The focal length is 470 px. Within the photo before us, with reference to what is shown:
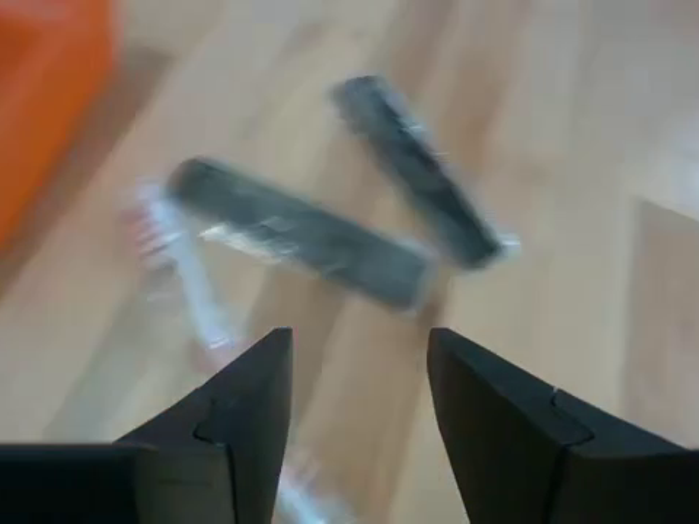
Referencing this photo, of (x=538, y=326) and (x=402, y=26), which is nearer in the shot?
(x=538, y=326)

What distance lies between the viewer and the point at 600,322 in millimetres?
233

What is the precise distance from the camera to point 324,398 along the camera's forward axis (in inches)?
7.58

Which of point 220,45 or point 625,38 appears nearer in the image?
point 220,45

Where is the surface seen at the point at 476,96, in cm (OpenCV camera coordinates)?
(7.5, -9.8, 28.4)

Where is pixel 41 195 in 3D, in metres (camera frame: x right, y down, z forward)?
(-0.140, -0.030, 0.205)

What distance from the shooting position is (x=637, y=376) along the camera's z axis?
22.4cm

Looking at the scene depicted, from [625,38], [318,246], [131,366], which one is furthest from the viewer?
[625,38]

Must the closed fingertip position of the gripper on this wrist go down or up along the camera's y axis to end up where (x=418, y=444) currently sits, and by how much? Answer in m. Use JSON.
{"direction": "down", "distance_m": 0.054}

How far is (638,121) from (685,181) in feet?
0.15

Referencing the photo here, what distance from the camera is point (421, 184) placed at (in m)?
0.25

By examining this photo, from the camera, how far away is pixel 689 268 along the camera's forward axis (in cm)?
25.7

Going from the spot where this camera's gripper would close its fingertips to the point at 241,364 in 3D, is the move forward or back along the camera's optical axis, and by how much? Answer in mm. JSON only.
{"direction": "back", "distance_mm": 27}

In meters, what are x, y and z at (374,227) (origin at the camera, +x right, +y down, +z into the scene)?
(0.012, -0.017, 0.232)

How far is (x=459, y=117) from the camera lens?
274 millimetres

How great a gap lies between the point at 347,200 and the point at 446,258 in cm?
5.6

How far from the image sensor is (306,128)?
250 mm

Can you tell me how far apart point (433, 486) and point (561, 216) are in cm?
15.5

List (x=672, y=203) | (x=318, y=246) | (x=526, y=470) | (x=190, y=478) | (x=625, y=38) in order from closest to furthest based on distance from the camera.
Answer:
(x=190, y=478) → (x=526, y=470) → (x=318, y=246) → (x=672, y=203) → (x=625, y=38)

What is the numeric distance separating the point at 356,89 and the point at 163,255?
14.2cm

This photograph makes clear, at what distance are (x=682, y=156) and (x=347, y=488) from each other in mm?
277

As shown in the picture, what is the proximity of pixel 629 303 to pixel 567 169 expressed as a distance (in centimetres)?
8.1

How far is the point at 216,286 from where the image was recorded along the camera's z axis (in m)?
0.20

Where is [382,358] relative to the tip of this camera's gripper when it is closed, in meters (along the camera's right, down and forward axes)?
(0.010, 0.022, 0.094)

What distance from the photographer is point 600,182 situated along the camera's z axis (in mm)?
272

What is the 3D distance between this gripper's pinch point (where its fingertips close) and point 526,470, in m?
0.05

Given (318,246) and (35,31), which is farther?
(35,31)
